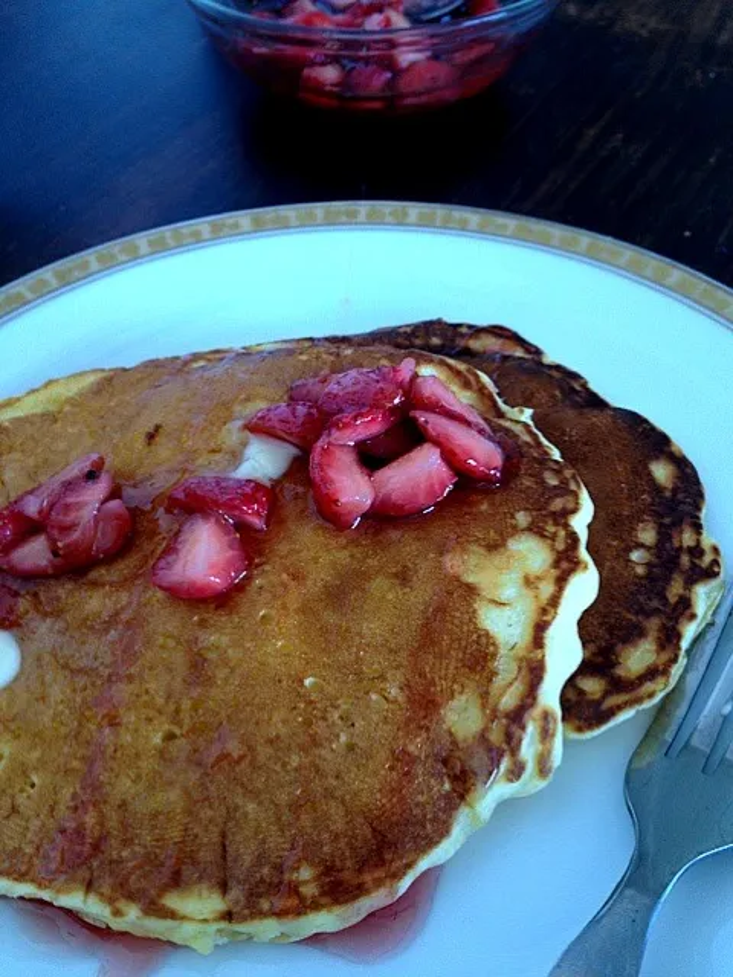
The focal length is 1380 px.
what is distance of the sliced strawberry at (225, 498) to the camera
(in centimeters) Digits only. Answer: 33.2
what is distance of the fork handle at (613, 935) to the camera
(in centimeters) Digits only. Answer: 29.3
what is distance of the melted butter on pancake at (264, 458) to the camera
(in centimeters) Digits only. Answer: 34.9
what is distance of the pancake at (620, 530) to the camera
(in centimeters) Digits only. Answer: 35.3
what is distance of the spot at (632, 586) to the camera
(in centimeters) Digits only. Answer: 34.2
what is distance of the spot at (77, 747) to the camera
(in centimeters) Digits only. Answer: 31.3
